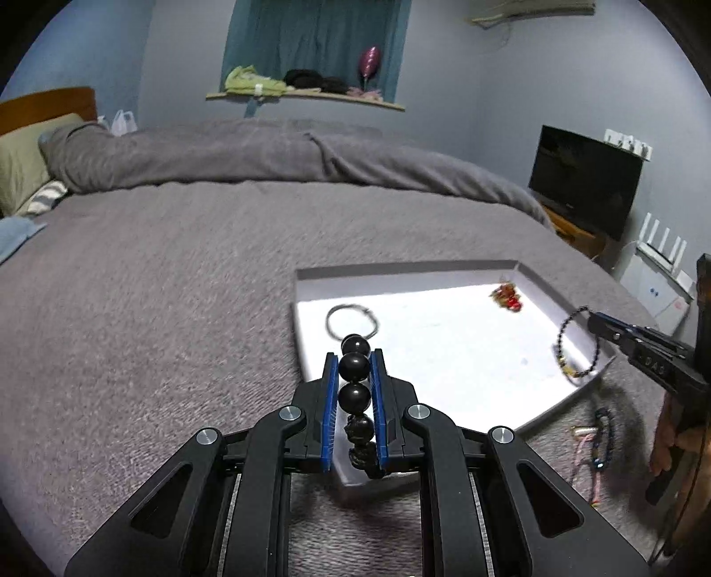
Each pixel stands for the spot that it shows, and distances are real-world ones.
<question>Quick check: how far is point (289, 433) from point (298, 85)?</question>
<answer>About 238.3 cm.</answer>
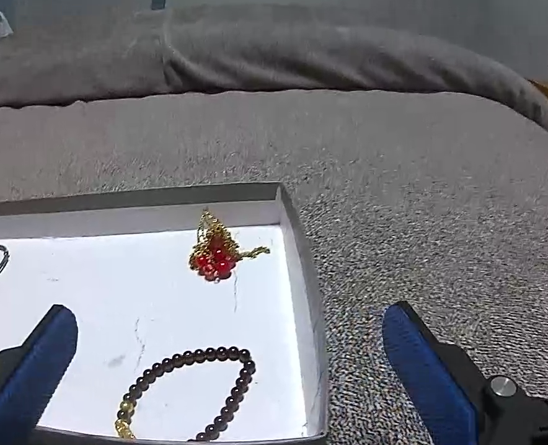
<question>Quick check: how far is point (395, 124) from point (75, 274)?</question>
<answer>About 42.5 cm.</answer>
